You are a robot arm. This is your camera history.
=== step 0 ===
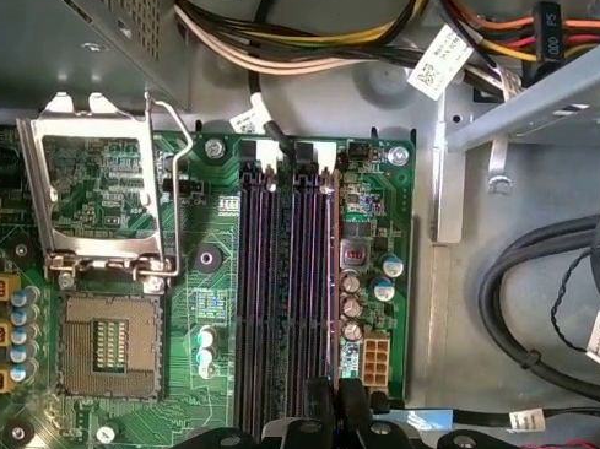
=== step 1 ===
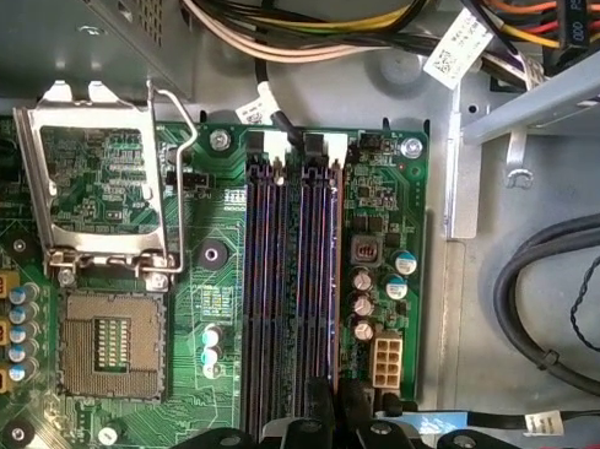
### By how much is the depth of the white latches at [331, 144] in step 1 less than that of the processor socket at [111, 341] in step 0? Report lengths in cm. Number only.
2.7

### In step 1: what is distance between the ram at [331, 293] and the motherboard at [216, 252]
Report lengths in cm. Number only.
4.7

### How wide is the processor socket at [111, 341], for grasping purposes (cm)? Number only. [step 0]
4.1

